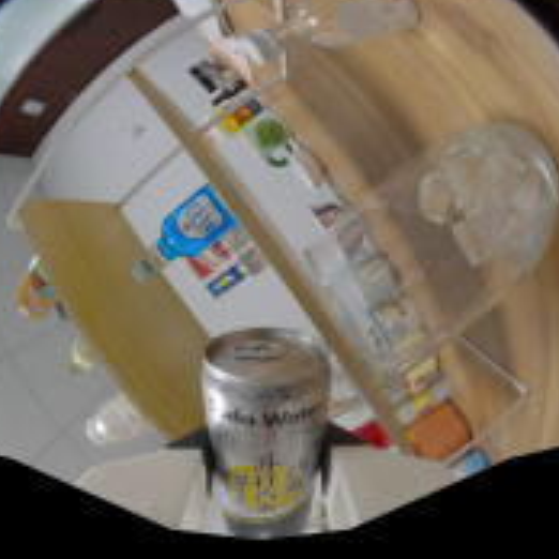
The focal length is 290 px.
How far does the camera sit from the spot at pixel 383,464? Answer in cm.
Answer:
approximately 8.0 cm
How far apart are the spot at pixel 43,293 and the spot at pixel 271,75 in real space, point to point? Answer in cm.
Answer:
approximately 45.5 cm
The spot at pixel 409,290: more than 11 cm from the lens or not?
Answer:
nope
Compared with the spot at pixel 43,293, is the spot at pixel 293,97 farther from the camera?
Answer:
yep
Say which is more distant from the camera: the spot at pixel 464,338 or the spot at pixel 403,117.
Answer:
the spot at pixel 464,338
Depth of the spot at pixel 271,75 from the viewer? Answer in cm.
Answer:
approximately 37.5 cm
